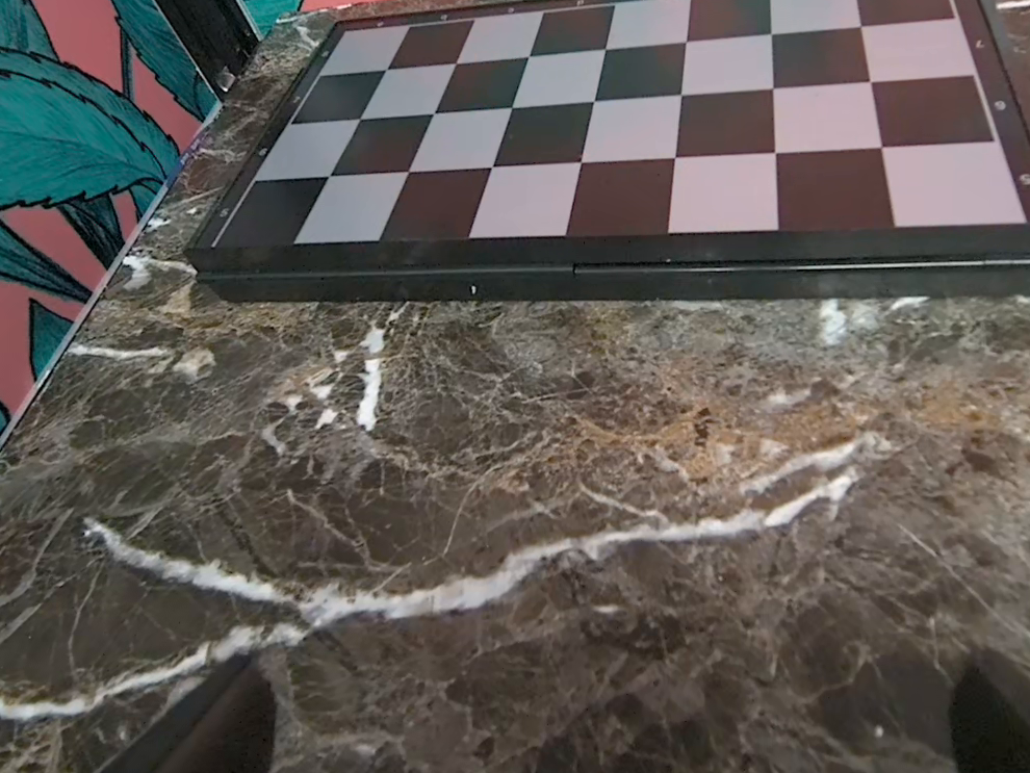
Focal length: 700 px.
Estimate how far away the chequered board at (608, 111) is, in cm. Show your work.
Actual size ≈ 25.7 cm
Edges: (284, 126), (985, 95)
Size in pixels = sqrt((985 - 284)^2 + (126 - 95)^2) = 702 px
Distance from the camera = focal length * actual size / size in pixels = 700 * 25.7 / 702 = 25.6 cm
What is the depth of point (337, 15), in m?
0.397
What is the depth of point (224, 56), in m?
0.439
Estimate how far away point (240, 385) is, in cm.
24.0
